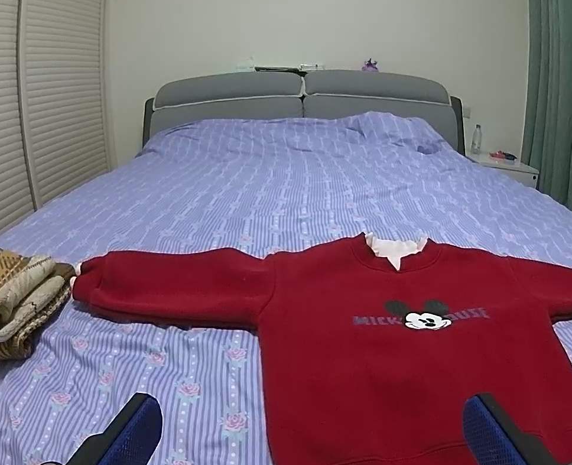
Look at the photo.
(1) Compute the depth of the bed at (x=257, y=198) in camera coordinates.
Solution: About 80.1 cm
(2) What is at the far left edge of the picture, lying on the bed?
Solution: It is a folded pile of brown and cream fabric, partly plaid.
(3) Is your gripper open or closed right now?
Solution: My gripper is open, with its two fingers wide apart.
(4) What distance separates the folded brown plaid garment at (x=0, y=308) from the camera?
Solution: About 33.7 cm
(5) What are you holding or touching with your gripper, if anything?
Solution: I'm not holding or touching anything.
(6) I need the actual distance from the folded brown plaid garment at (x=0, y=308) to the bed at (x=257, y=198), not the on-screen one.
Solution: About 56.7 cm
